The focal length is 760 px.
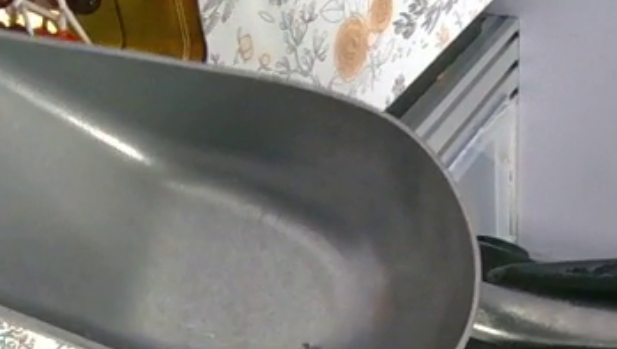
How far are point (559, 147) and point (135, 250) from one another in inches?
26.53

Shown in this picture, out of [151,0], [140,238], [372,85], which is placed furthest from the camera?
[372,85]

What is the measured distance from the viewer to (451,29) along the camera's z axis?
627 millimetres

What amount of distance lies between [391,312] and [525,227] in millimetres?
711

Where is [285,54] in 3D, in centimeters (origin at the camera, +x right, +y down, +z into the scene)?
(-1.3, -6.9, 45.5)

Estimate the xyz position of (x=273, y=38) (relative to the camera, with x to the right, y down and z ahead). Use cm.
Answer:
(-2.0, -7.5, 44.1)

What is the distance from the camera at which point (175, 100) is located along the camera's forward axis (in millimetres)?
186

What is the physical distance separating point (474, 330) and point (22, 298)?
10.8cm

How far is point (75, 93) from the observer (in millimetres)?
181

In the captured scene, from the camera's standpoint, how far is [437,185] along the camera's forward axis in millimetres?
191

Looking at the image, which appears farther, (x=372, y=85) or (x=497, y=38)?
(x=497, y=38)

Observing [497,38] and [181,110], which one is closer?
[181,110]

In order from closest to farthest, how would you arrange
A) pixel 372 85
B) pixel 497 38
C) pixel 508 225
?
1. pixel 372 85
2. pixel 497 38
3. pixel 508 225

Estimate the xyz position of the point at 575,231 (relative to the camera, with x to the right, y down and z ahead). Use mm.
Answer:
(291, 62, 825)

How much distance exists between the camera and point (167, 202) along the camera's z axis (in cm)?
19.0

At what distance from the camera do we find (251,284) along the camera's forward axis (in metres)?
0.189

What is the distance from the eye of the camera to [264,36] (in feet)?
1.427

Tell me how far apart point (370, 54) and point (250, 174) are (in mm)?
350

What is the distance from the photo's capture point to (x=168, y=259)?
0.184m

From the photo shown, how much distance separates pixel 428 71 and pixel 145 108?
45.9 cm

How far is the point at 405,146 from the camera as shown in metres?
0.192

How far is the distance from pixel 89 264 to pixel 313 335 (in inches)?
2.26

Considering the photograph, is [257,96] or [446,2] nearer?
[257,96]
